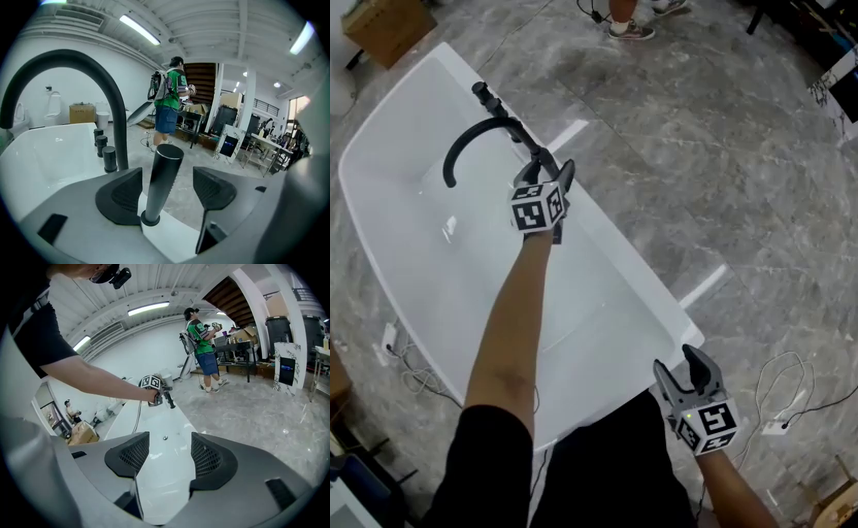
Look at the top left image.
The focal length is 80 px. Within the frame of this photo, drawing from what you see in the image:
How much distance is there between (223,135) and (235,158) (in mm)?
994

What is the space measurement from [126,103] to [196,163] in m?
2.985

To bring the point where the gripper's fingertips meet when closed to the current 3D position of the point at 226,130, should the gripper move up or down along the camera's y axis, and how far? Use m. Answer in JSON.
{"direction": "up", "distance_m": 0.071}

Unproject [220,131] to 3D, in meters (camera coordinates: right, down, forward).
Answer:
(1.539, 0.005, 1.997)

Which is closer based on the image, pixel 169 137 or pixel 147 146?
pixel 147 146

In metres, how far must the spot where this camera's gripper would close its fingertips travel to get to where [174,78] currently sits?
1.051

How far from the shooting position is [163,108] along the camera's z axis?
3.334ft

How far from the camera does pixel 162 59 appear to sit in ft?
8.181

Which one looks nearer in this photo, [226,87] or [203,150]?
[203,150]

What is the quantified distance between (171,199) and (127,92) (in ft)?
10.622

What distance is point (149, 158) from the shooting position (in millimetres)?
1206

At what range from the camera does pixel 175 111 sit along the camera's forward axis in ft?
3.477

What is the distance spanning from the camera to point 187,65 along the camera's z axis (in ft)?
7.879

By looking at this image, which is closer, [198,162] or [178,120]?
[198,162]

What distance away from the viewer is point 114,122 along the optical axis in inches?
4.36

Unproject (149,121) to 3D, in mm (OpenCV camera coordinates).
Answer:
(-771, -455, 3230)

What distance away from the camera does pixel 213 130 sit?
6.991 feet

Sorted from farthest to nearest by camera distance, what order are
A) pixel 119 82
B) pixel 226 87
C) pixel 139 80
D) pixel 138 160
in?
pixel 226 87 > pixel 139 80 > pixel 119 82 > pixel 138 160

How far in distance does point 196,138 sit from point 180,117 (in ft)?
2.799

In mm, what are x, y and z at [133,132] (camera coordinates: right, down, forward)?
(-953, 35, 2094)

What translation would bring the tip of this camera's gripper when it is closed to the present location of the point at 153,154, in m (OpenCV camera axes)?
(-0.254, 0.359, 1.206)

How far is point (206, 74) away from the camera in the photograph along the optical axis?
2.422 metres

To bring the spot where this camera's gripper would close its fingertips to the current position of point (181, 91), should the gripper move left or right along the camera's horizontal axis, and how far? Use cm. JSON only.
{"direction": "right", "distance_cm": 17.7}

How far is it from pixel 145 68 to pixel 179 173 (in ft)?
12.419

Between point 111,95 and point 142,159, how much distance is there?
1.200 m

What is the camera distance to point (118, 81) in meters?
2.089

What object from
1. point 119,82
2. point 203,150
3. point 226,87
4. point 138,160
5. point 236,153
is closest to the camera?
point 138,160
